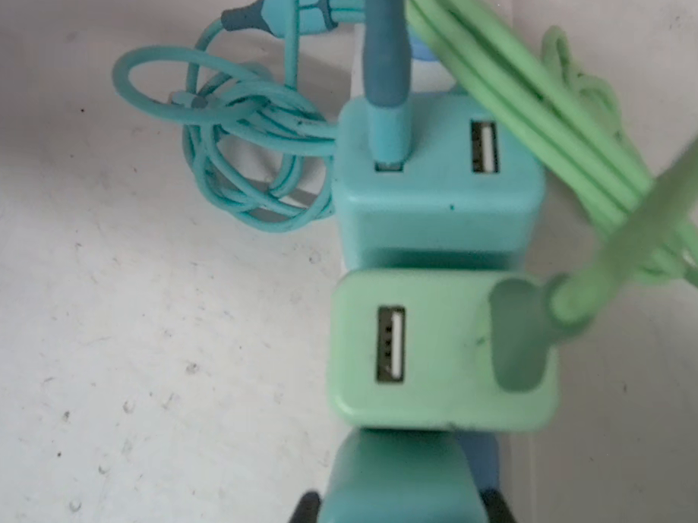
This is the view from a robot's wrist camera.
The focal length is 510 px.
(1) What is the depth value of the spot at (156, 35)?
[A] 29.8 centimetres [B] 43.8 centimetres [C] 20.3 centimetres
Solution: C
(2) What is the depth value of the spot at (689, 368)?
[A] 27.7 centimetres [B] 14.7 centimetres
Solution: B
(3) What is the depth value of the spot at (421, 513)?
[A] 1.7 centimetres [B] 7.7 centimetres [C] 3.6 centimetres
Solution: B
(4) What is the depth value of the spot at (115, 215)?
[A] 6.0 centimetres [B] 10.6 centimetres [C] 18.8 centimetres [D] 33.5 centimetres
Solution: C
(5) What is the depth value of the spot at (412, 239)?
[A] 16.2 centimetres [B] 9.8 centimetres
Solution: B
(6) What is the depth value of the spot at (491, 123)?
[A] 5.7 centimetres [B] 9.6 centimetres
Solution: B
